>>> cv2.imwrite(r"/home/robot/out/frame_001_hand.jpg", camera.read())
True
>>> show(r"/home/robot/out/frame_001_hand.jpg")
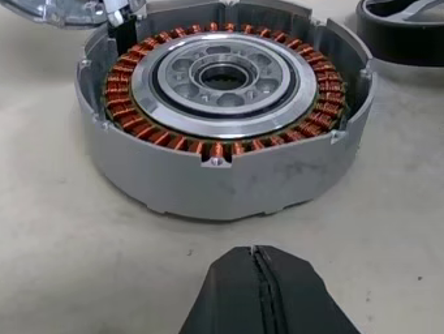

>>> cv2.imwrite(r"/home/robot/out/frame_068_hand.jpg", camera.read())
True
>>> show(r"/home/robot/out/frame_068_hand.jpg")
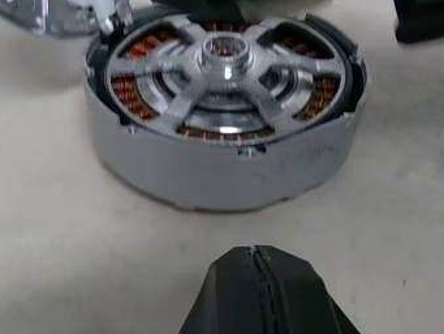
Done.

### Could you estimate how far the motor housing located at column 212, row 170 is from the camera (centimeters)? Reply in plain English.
The camera is 15.2 cm from the motor housing located at column 212, row 170.

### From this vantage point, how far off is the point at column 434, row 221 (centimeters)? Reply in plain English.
Roughly 16.4 cm from the viewpoint.

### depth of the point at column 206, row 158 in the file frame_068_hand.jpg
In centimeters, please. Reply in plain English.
15.1 cm or so.

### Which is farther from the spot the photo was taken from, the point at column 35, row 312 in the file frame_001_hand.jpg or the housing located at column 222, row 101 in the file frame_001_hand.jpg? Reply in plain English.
The housing located at column 222, row 101 in the file frame_001_hand.jpg sits farther back.

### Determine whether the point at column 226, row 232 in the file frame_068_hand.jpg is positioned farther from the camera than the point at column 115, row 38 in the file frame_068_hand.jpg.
No

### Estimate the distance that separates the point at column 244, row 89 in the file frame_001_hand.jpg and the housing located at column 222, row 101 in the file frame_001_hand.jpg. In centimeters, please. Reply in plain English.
roughly 1.0 cm

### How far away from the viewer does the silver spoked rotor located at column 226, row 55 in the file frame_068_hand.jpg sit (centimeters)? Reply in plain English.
I'd estimate 17.9 cm.

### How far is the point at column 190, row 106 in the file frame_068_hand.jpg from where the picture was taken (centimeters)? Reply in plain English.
About 16.2 cm.

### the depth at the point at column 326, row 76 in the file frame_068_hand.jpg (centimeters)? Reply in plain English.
That's 17.9 cm.

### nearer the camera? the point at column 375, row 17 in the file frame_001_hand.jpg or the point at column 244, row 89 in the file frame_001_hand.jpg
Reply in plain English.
The point at column 244, row 89 in the file frame_001_hand.jpg is nearer the lens.

